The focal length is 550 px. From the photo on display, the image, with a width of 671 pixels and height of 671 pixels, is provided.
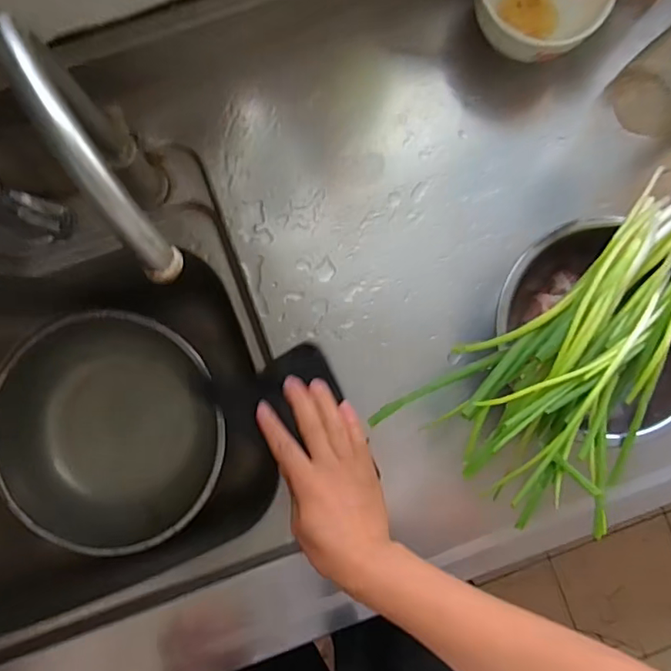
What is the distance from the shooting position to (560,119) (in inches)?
21.87

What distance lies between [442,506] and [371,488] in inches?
3.95

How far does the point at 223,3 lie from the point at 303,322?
27.6 cm

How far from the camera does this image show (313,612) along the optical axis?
0.56 meters

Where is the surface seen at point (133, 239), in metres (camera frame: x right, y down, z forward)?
(-0.098, -0.045, 0.274)

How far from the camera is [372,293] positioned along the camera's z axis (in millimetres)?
513

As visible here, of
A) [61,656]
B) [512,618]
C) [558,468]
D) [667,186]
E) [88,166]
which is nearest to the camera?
[88,166]

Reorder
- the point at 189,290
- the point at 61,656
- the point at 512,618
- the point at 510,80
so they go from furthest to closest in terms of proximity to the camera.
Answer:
the point at 61,656 > the point at 189,290 > the point at 510,80 > the point at 512,618

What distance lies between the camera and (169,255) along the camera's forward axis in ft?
0.96

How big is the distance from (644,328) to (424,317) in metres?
0.18

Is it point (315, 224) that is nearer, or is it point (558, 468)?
point (558, 468)

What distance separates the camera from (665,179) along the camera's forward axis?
53.7 cm

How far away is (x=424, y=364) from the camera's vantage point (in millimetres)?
509

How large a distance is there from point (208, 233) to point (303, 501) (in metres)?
0.27

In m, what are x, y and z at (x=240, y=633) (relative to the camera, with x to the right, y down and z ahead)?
(-0.095, 0.301, 0.534)

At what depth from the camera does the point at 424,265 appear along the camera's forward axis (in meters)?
0.52

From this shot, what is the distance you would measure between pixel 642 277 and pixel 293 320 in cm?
29.1

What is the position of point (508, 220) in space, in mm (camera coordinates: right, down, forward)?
(157, -101, 512)

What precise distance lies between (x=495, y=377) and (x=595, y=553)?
1.06m

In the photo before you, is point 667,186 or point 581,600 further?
point 581,600

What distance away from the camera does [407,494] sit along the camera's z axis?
1.751ft

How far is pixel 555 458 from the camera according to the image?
1.376 feet
